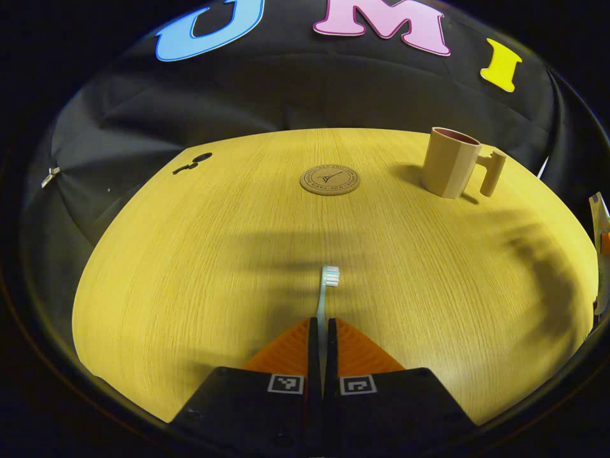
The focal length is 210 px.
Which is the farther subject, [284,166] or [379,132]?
[379,132]

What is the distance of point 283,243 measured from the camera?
0.219 meters

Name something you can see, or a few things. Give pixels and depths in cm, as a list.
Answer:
- cup (451, 172): 21.3 cm
- toothbrush (326, 276): 17.6 cm
- coaster (330, 179): 30.5 cm
- tabletop (205, 255): 21.6 cm

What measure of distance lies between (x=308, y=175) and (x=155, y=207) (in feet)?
0.965

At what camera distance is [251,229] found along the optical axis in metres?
0.240

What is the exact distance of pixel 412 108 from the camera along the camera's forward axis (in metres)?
0.405

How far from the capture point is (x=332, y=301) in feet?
0.538

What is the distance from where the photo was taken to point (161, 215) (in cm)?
28.4

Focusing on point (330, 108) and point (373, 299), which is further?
point (330, 108)

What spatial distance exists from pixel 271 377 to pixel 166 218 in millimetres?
315

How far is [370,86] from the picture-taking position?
362 millimetres

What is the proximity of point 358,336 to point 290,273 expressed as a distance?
0.325 ft

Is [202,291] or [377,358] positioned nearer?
[377,358]

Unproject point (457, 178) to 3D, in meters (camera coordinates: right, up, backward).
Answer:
(0.208, 0.083, -0.216)

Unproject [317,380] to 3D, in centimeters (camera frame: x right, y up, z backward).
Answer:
(0.3, -7.6, -6.7)

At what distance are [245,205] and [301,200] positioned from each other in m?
0.080

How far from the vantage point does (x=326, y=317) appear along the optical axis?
0.500ft

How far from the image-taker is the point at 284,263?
200 mm
